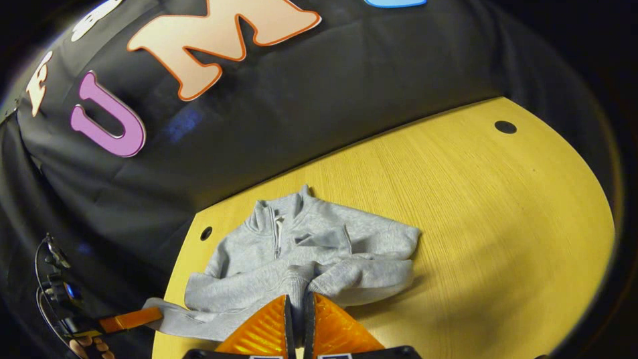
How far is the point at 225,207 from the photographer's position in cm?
61.2

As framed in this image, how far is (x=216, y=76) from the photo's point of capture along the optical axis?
386mm

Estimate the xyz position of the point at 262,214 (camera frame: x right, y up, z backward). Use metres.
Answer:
(-0.122, -0.085, -0.447)

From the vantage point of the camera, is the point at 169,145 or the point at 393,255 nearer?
the point at 393,255

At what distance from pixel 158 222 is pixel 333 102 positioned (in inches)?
27.98

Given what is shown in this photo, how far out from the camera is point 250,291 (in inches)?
10.97

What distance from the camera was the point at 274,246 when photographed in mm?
376

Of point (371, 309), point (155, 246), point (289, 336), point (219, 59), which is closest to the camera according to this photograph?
point (289, 336)

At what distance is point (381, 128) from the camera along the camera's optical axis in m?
0.530

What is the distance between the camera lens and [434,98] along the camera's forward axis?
459 millimetres

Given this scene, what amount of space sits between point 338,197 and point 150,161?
512 mm

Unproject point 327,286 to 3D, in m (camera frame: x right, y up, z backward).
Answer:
(0.008, -0.086, -0.135)

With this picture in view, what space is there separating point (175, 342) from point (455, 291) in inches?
21.72

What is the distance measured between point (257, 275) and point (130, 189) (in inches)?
22.33

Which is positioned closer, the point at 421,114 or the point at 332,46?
the point at 332,46

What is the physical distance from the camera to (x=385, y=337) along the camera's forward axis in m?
0.188

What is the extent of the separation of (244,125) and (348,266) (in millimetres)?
438

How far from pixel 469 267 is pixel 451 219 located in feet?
0.308

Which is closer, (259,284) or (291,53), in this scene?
(259,284)

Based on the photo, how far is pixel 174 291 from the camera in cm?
40.7

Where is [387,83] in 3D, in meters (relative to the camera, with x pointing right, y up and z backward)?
(0.164, 0.259, -0.443)

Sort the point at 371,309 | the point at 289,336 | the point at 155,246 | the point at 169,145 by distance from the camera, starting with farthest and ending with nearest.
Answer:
the point at 155,246, the point at 169,145, the point at 371,309, the point at 289,336

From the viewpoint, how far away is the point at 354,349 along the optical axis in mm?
63
